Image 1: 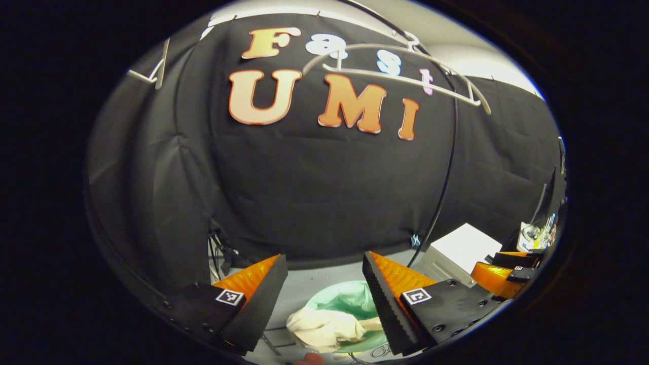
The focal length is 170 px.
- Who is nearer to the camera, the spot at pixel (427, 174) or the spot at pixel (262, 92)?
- The spot at pixel (262, 92), by the look of it.
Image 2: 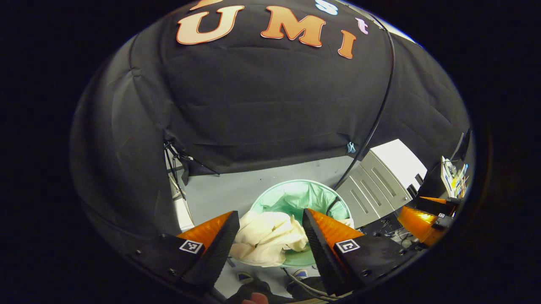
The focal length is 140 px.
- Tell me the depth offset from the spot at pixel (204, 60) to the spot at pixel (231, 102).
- About 22.4 cm further away.
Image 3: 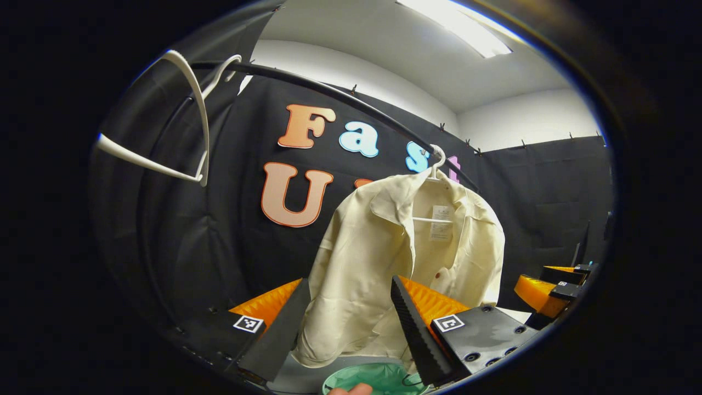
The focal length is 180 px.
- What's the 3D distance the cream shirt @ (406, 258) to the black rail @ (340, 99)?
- 34.8 cm
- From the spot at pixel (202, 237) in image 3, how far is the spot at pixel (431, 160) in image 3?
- Around 137.5 cm.
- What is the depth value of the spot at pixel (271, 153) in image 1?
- The camera is 71.3 cm from the spot at pixel (271, 153) in image 1.
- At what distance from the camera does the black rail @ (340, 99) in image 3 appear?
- 21.9 cm or so.
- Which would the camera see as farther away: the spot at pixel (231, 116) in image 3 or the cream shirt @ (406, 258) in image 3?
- The spot at pixel (231, 116) in image 3.
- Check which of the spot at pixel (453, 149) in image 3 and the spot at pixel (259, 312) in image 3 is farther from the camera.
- The spot at pixel (453, 149) in image 3, it's more distant.
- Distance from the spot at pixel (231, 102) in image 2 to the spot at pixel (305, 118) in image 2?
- roughly 47.9 cm
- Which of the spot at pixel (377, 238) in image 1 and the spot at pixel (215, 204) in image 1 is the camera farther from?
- The spot at pixel (377, 238) in image 1 is more distant.
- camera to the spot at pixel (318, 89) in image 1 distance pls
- I'd estimate 63.5 cm.
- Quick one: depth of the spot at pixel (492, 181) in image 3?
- Around 104.8 cm.
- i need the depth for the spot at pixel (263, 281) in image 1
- The spot at pixel (263, 281) in image 1 sits about 9.1 cm away.
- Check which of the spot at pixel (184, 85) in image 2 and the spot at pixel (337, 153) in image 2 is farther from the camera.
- Probably the spot at pixel (337, 153) in image 2.
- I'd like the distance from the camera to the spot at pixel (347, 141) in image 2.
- 112.9 cm from the camera.
